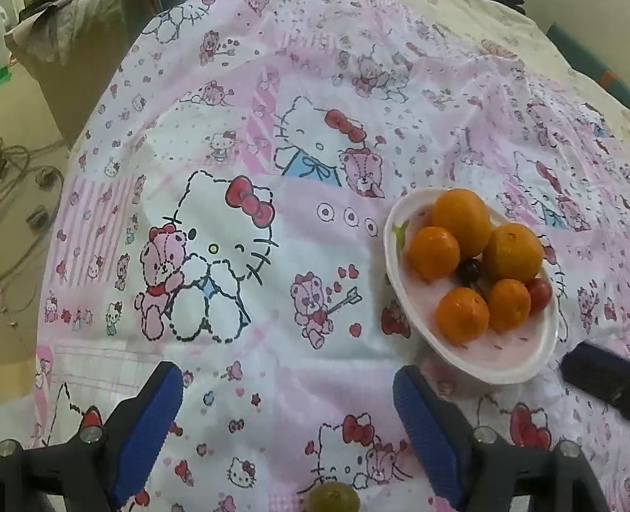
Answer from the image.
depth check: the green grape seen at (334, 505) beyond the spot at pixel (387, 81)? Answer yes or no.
no
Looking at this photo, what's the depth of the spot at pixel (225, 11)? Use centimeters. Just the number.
33.3
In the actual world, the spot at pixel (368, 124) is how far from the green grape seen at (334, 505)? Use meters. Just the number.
0.356
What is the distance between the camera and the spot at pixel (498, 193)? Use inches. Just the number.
13.7
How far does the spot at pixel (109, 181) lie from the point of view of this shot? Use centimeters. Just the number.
25.6
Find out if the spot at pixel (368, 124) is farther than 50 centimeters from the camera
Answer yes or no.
no
